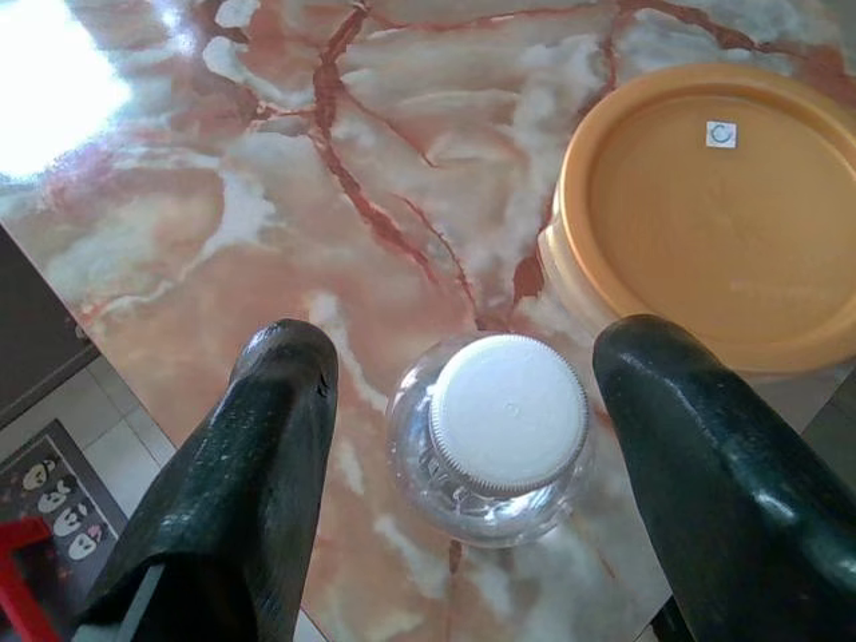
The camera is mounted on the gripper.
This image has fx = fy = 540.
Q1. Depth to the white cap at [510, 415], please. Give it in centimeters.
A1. 9.7 cm.

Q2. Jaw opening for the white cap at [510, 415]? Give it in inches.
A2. 1.1 in.

